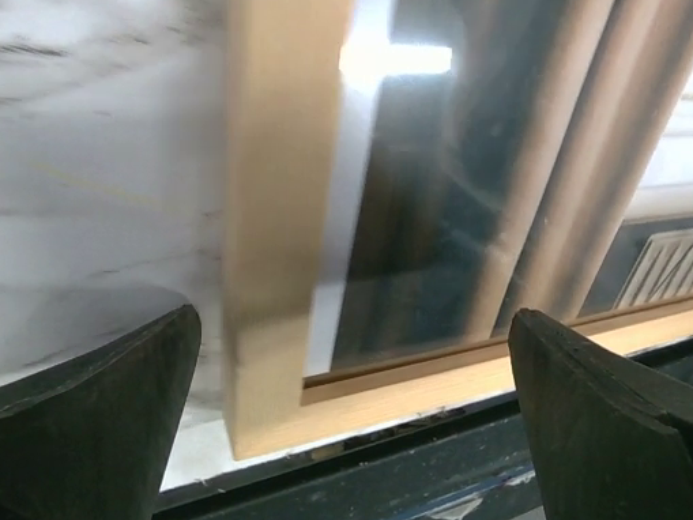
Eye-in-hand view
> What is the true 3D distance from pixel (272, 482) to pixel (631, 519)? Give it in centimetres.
17.6 cm
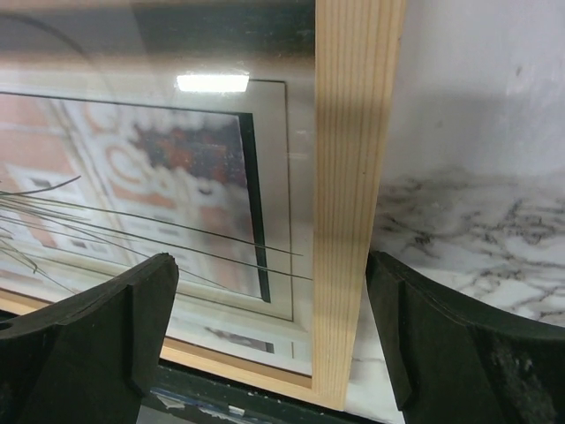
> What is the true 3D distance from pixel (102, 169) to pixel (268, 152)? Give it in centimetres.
8.8 cm
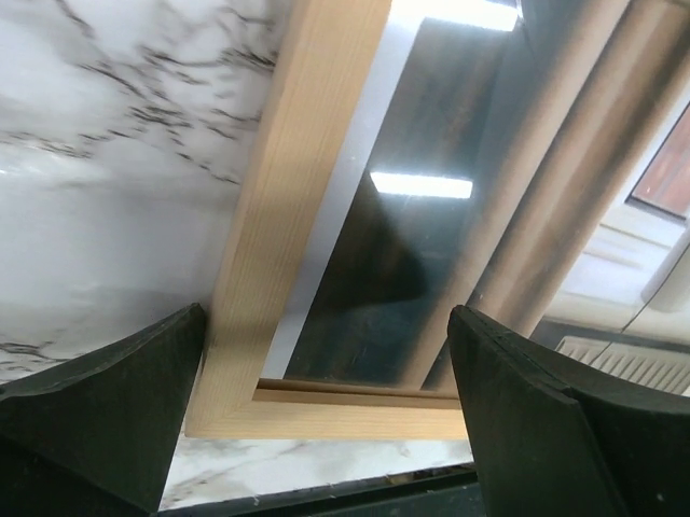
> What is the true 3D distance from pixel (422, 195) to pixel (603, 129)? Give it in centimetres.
7.2 cm
